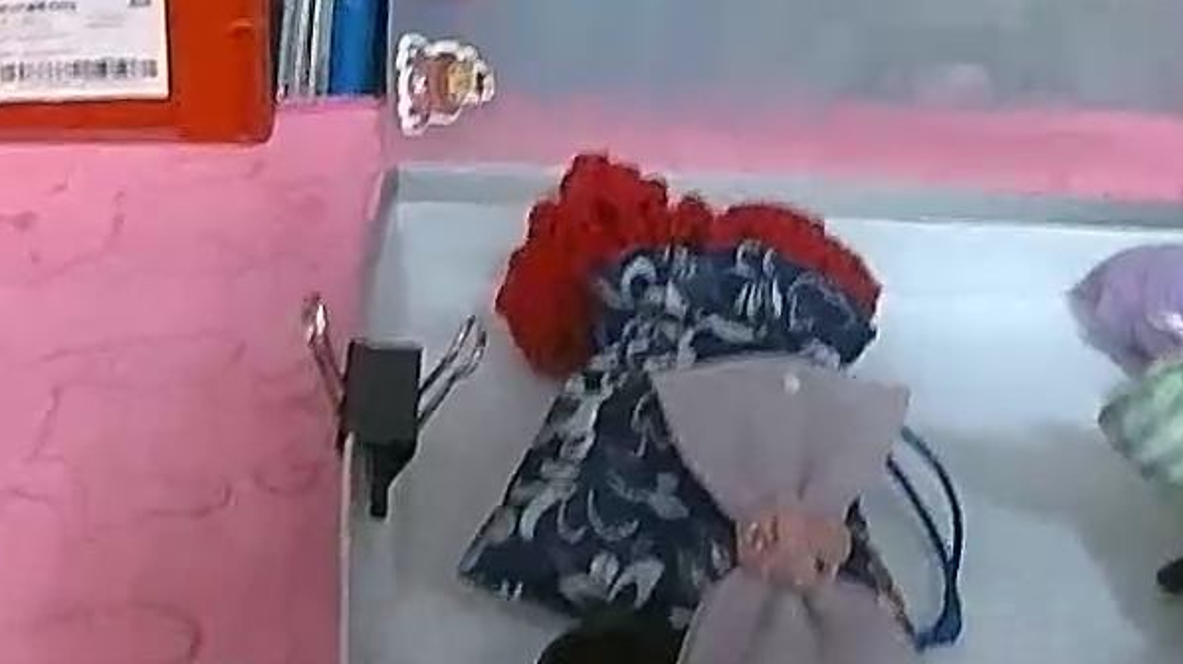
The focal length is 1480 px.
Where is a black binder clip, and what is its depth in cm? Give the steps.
Location: (381, 389)
Edge pixels: (372, 515), (393, 342)
Size in the image = sqrt((393 - 372)**2 + (515 - 342)**2) = 174 px
Actual size ~ 3.5 cm
Distance from the camera = focal length * actual size / size in the image = 1480 * 3.5 / 174 = 29.8 cm
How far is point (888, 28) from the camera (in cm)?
49.5
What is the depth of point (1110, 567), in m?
0.32
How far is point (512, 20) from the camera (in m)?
0.45
